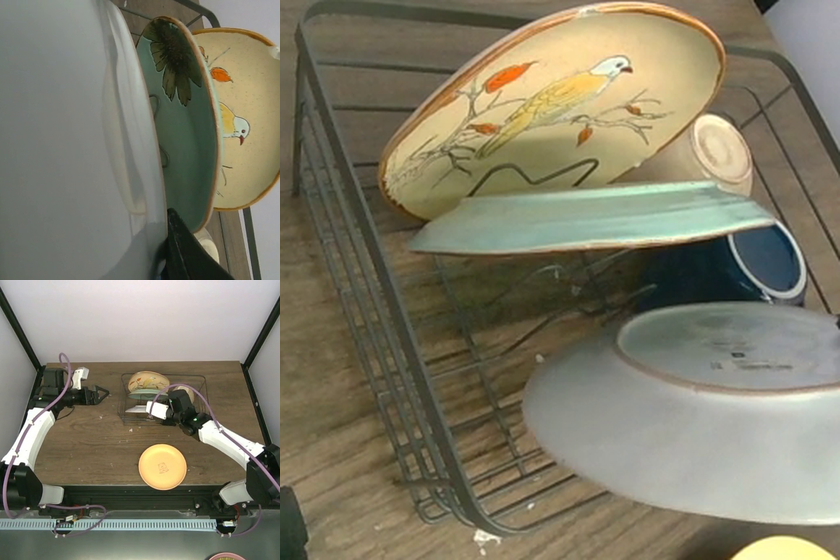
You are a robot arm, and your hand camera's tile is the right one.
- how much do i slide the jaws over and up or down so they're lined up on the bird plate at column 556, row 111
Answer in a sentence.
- Move 22 mm to the left and 15 mm up to align with the bird plate at column 556, row 111.
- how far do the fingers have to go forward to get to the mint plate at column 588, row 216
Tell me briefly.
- 189 mm or so.
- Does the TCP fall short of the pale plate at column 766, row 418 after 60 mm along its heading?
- Yes.
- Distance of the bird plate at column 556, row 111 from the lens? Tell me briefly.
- 354 mm or so.
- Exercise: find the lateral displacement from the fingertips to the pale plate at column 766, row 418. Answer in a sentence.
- It's 63 mm to the right.
